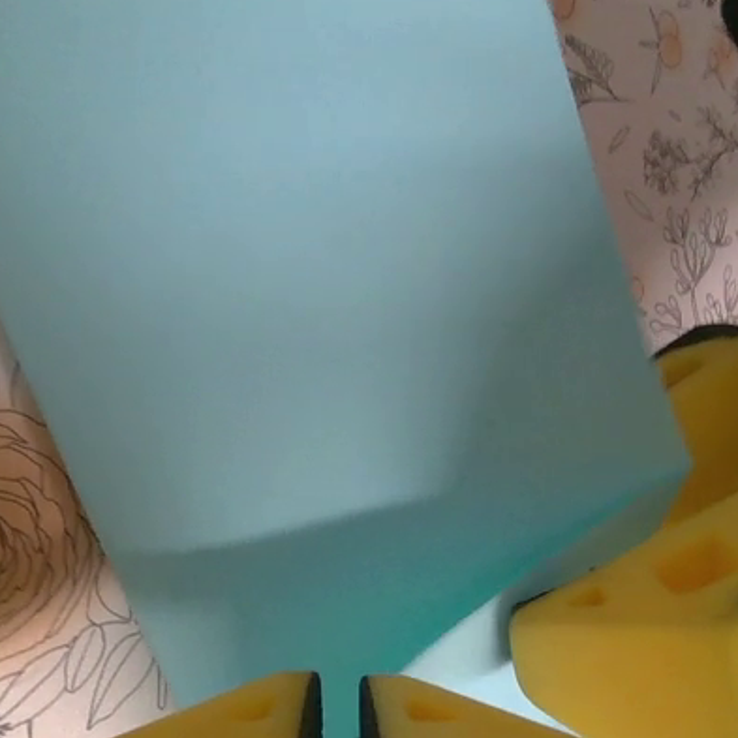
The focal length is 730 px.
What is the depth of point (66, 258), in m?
0.10
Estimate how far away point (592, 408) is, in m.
0.11
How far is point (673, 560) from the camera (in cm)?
10.0
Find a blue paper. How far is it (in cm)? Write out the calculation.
Position in the image: (286, 231)
Edge pixels: (59, 441), (597, 191)
Size in the image = sqrt((597 - 59)**2 + (441 - 191)**2) = 593 px
Actual size ~ 9.0 cm
Depth = focal length * actual size / size in the image = 730 * 9.0 / 593 = 11.1 cm
